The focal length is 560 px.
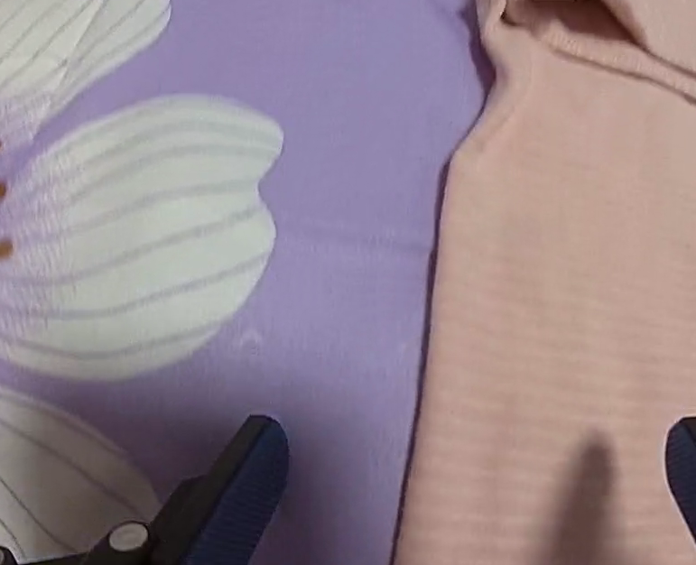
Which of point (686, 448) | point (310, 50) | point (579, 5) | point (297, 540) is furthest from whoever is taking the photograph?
point (579, 5)

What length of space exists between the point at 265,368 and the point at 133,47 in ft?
0.367

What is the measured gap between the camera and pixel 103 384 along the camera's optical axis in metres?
0.116

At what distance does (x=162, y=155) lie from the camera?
0.461ft

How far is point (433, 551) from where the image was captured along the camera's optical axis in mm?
112

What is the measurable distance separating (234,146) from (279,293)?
0.146 feet

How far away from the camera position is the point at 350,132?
0.159m

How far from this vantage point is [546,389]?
0.424ft

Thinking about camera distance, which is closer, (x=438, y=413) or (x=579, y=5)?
(x=438, y=413)

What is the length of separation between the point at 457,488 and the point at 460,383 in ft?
0.082

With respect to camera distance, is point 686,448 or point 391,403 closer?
point 686,448

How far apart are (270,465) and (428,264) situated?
0.067 meters

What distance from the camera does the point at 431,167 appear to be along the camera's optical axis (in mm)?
159

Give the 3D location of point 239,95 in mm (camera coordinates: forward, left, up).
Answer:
(156, 34, 54)

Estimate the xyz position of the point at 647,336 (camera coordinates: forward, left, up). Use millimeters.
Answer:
(140, -84, -16)

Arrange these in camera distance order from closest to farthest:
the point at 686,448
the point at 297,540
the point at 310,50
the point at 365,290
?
the point at 686,448
the point at 297,540
the point at 365,290
the point at 310,50

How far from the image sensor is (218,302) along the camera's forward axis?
0.421 feet

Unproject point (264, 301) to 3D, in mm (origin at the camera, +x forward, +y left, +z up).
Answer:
(131, 20, -4)

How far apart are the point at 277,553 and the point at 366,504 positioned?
0.023 metres

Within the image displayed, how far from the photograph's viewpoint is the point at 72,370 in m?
0.116

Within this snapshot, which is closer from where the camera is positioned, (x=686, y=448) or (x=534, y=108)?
(x=686, y=448)

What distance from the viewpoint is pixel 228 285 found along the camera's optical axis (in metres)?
0.130

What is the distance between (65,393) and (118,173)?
5.7cm
